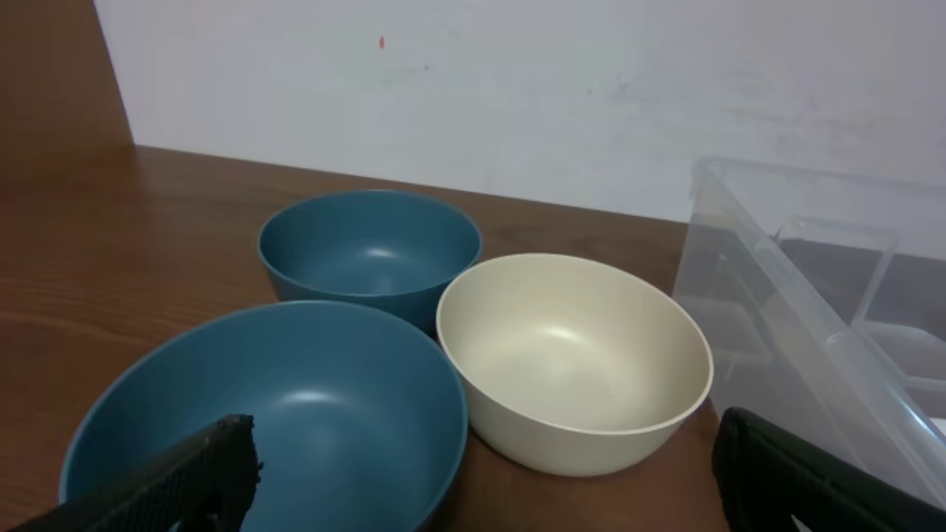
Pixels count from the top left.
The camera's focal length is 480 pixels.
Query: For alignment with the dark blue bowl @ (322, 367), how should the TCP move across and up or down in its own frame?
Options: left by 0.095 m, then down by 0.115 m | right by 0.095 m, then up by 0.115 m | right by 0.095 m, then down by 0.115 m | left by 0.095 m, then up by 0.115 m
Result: left by 0.095 m, then down by 0.115 m
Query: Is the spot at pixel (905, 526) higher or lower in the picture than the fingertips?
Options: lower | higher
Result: lower
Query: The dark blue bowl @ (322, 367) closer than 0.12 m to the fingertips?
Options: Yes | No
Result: No
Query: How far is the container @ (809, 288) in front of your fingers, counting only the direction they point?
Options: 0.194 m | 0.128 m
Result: 0.128 m
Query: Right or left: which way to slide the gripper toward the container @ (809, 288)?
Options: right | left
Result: right
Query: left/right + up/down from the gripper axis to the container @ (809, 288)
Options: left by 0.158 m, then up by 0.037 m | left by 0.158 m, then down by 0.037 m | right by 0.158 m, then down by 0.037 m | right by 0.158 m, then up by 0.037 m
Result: right by 0.158 m, then down by 0.037 m
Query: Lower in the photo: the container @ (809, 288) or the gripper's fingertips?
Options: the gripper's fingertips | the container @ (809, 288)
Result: the gripper's fingertips
